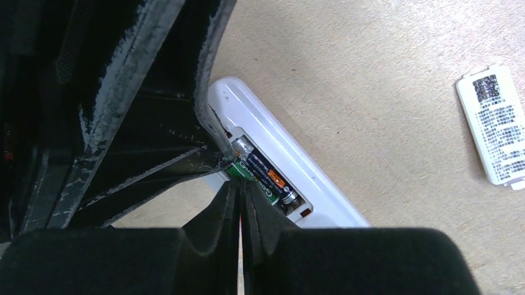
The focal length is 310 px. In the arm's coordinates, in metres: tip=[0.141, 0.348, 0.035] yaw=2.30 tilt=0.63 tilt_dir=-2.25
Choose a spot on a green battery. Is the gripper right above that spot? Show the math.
Green battery: pixel (248, 171)
Going straight down, the gripper lands at: (246, 166)
Error right in the image ≈ 0.003 m
Error up in the image ≈ 0.004 m
Image right, in the arm's axes = (cos(yaw), sin(yaw)) = (cos(2.30), sin(2.30)) = (-0.666, 0.746)
Image up, in the arm's axes = (-sin(yaw), cos(yaw)) = (-0.746, -0.666)
Move = error right * image right + error up * image up = 0.003 * (-0.666, 0.746) + 0.004 * (-0.746, -0.666) = (-0.005, 0.000) m
Target = tip + move = (0.141, 0.348) + (-0.005, 0.000) = (0.136, 0.348) m
Length of the move = sqrt((-0.005)^2 + 0.000^2) = 0.005 m
Lined up (within 0.02 m)? 0.005 < 0.02, so yes
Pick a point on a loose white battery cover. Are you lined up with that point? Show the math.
Loose white battery cover: pixel (502, 126)
Going straight down, the gripper lands at: (246, 166)
Error right in the image ≈ 0.125 m
Error up in the image ≈ 0.026 m
Image right, in the arm's axes = (cos(yaw), sin(yaw)) = (cos(2.30), sin(2.30)) = (-0.666, 0.746)
Image up, in the arm's axes = (-sin(yaw), cos(yaw)) = (-0.746, -0.666)
Move = error right * image right + error up * image up = 0.125 * (-0.666, 0.746) + 0.026 * (-0.746, -0.666) = (-0.103, 0.076) m
Target = tip + move = (0.141, 0.348) + (-0.103, 0.076) = (0.038, 0.424) m
Length of the move = sqrt((-0.103)^2 + 0.076^2) = 0.128 m
Lined up (within 0.02 m)? 0.128 >= 0.02, so no
